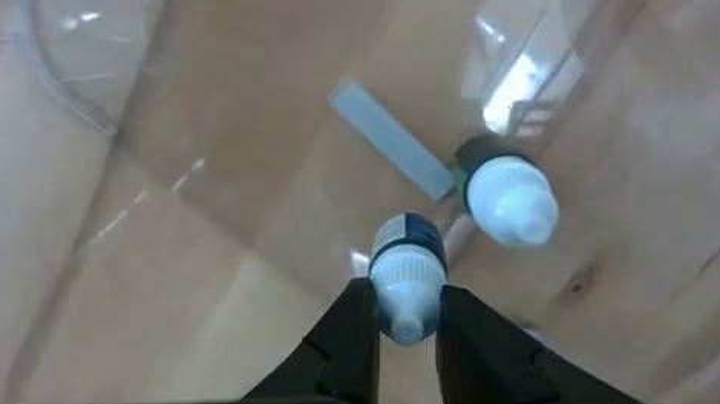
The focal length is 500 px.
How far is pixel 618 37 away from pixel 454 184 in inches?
2.22

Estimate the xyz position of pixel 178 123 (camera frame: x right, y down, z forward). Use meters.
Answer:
(-0.050, -0.022, 0.139)

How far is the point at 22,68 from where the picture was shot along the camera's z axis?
0.449 feet

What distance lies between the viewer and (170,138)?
141 millimetres

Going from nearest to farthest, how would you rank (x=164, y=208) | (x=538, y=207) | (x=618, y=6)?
1. (x=538, y=207)
2. (x=618, y=6)
3. (x=164, y=208)

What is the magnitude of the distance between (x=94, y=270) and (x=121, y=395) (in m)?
0.047

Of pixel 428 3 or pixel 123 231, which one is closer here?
pixel 428 3

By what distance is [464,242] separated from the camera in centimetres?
14.6

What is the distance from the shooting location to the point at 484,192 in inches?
4.21

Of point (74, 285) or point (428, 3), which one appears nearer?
point (428, 3)

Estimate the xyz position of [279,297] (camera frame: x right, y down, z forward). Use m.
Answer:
(-0.025, 0.030, 0.154)

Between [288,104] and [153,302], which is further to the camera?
[153,302]

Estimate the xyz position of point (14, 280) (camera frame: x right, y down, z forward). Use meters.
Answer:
(-0.109, 0.025, 0.157)

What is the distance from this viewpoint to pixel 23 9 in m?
0.132

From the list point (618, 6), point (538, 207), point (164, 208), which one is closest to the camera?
point (538, 207)

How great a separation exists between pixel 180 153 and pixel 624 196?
0.127m

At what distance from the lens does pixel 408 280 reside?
0.335ft

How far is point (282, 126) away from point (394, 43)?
3.7 cm

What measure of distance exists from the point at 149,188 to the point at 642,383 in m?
0.167

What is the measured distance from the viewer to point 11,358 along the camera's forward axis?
166 millimetres

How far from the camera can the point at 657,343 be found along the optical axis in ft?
0.503

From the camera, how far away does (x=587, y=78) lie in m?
0.131
